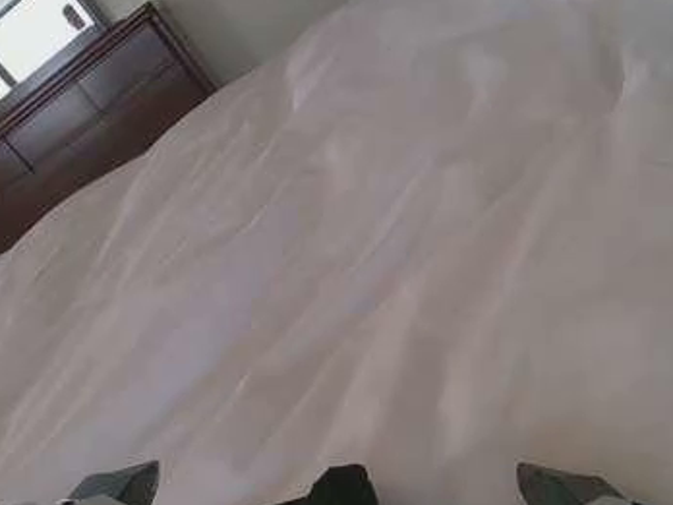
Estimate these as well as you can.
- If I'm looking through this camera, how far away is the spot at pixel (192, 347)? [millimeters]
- Looks like 441 millimeters.
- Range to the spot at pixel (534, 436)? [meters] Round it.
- 0.22 meters or so.
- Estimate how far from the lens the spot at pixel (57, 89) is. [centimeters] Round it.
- Somewhere near 279 centimeters.
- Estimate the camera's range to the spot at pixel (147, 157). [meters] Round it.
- The camera is 1.32 meters from the spot at pixel (147, 157).
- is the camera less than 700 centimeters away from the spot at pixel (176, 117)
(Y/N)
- Y
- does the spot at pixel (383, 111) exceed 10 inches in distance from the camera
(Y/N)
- Y
